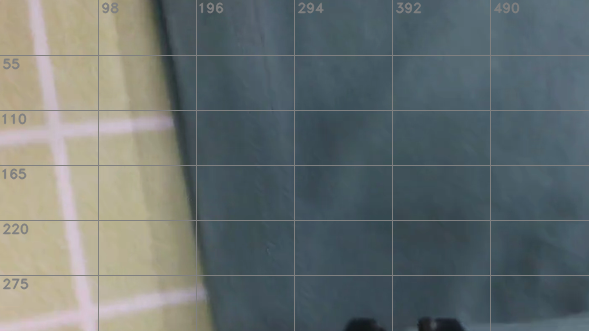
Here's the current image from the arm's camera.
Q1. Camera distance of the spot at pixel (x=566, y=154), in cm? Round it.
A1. 19

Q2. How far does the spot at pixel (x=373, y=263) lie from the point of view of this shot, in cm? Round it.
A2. 18

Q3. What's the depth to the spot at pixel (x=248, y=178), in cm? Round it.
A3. 18

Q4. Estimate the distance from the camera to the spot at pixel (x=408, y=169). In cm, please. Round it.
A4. 19

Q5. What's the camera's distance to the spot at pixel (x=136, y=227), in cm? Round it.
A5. 18

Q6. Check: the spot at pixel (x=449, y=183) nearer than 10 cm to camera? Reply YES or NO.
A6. NO

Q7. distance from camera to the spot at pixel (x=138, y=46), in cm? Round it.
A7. 18

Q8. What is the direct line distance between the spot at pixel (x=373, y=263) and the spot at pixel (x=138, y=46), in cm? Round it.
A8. 8

